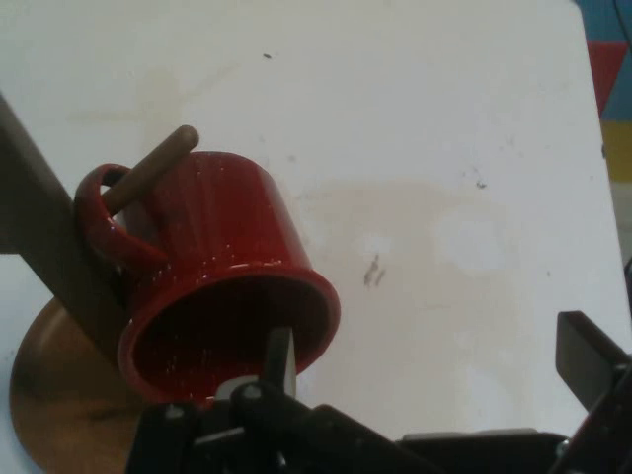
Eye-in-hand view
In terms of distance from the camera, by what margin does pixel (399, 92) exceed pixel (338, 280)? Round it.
Depth-wise, pixel (399, 92) exceeds pixel (338, 280) by 4 inches.

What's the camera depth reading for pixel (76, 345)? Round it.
The depth of pixel (76, 345) is 14 inches.

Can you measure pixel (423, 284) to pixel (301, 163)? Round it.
Pixel (423, 284) and pixel (301, 163) sit about 5 inches from each other.

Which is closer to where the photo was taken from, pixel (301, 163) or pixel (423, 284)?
In the comparison between pixel (301, 163) and pixel (423, 284), the closer to the camera is pixel (423, 284).

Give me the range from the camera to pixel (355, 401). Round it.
Pixel (355, 401) has a depth from the camera of 13 inches.

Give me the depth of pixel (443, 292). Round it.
The image puts pixel (443, 292) at a depth of 15 inches.

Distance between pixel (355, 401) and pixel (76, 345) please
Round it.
Measured point to point, pixel (355, 401) and pixel (76, 345) are 7 inches apart.

